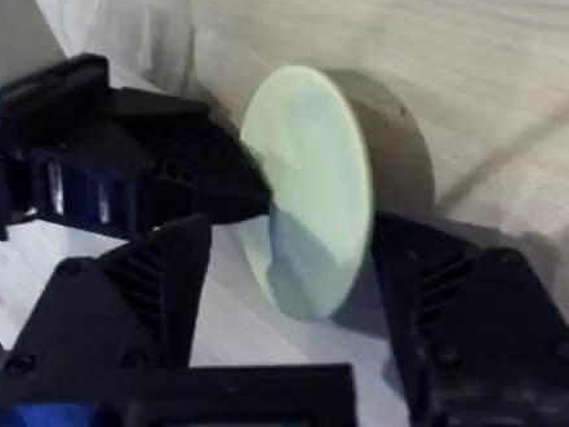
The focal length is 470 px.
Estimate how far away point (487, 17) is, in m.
0.18
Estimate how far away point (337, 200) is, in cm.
18.8
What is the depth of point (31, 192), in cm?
21.0
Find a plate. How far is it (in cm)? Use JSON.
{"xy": [311, 208], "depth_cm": 20.8}
